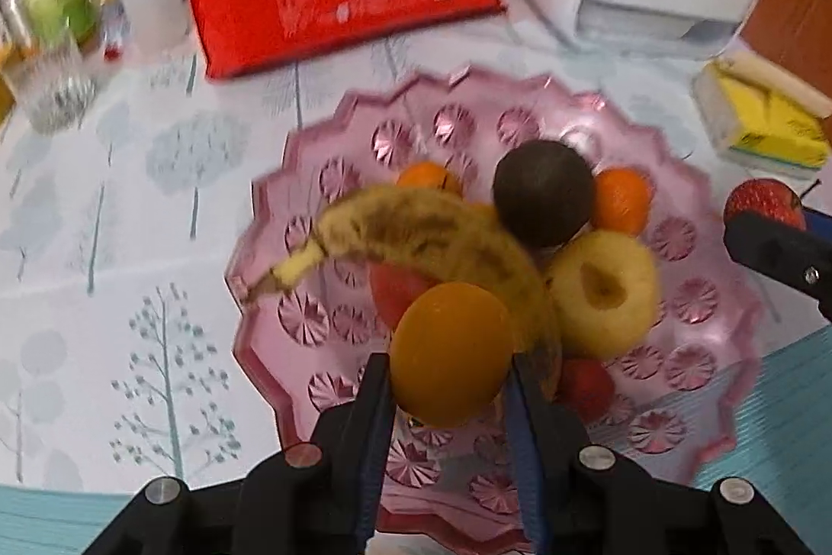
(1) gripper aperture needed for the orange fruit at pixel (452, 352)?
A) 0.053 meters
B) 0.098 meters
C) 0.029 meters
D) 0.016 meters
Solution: C) 0.029 meters
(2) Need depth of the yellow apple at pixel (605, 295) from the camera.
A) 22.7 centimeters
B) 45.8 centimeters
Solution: A) 22.7 centimeters
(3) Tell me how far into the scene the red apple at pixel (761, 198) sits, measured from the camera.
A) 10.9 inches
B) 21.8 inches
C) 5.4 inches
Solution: C) 5.4 inches
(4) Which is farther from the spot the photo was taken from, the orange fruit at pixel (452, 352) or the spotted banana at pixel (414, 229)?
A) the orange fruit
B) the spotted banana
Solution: B) the spotted banana
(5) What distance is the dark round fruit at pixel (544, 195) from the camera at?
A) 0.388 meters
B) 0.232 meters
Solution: B) 0.232 meters
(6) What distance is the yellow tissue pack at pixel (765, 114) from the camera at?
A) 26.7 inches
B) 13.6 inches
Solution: B) 13.6 inches
